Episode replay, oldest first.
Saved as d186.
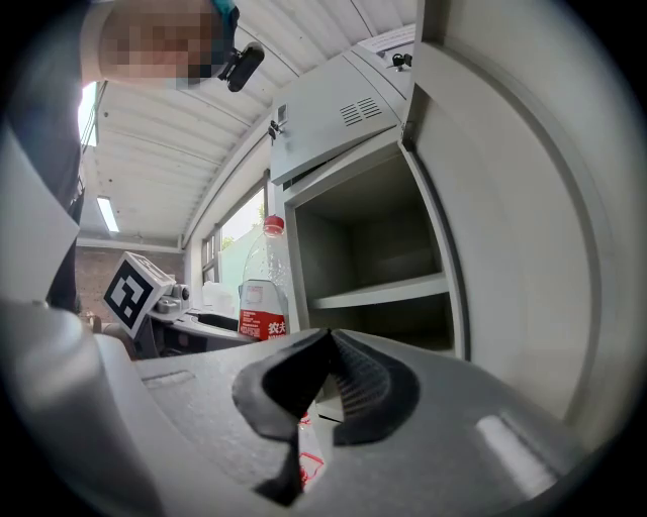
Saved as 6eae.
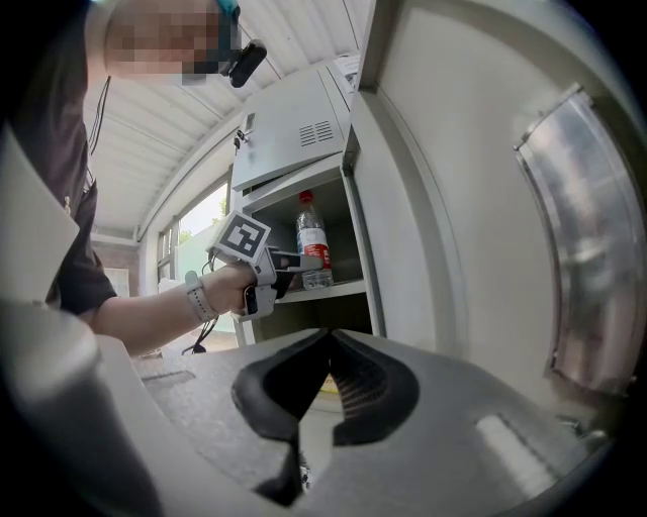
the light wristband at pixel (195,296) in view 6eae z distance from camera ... 17.5 cm
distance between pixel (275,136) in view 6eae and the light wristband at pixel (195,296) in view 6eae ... 35.7 cm
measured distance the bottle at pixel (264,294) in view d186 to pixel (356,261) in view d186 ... 49.2 cm
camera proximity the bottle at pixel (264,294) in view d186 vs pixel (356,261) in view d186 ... the bottle at pixel (264,294) in view d186
